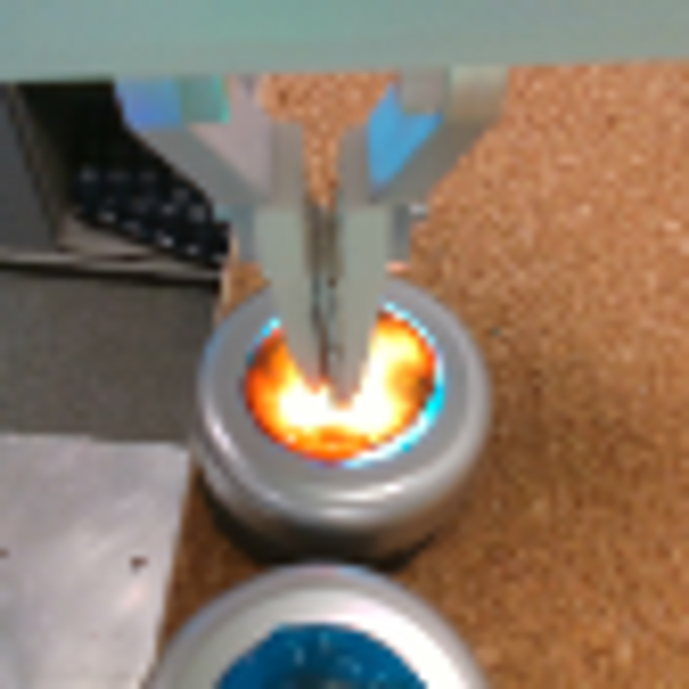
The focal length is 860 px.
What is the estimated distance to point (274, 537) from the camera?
7.31 inches

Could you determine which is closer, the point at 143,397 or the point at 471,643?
the point at 471,643

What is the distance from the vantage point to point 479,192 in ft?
0.889

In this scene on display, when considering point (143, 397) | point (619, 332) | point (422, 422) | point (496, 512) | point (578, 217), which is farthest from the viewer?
point (143, 397)

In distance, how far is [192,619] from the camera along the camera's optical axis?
0.159 metres

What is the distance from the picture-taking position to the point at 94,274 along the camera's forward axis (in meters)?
1.750

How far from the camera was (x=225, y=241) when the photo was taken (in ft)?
5.469

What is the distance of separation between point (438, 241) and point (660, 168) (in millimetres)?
80

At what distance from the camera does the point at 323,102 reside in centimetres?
28.9

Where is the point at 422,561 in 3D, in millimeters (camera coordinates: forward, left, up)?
(206, -17, -52)

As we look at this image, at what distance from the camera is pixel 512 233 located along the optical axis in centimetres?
26.3

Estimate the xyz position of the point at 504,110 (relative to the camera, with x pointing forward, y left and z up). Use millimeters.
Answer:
(292, -51, 79)

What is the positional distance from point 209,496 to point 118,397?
4.875 ft

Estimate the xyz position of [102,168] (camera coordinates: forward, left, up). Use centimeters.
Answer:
(167.9, 48.4, 34.5)

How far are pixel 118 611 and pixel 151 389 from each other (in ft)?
3.489

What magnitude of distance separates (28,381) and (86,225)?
1.066 ft

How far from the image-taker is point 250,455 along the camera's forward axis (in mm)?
180

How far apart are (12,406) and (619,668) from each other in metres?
1.569

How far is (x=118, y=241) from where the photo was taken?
5.602 feet

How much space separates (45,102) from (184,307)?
1.512 ft

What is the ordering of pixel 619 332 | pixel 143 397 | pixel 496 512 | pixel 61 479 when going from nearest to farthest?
pixel 496 512 < pixel 619 332 < pixel 61 479 < pixel 143 397

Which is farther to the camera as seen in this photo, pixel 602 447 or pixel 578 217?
pixel 578 217

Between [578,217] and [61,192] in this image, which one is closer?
[578,217]
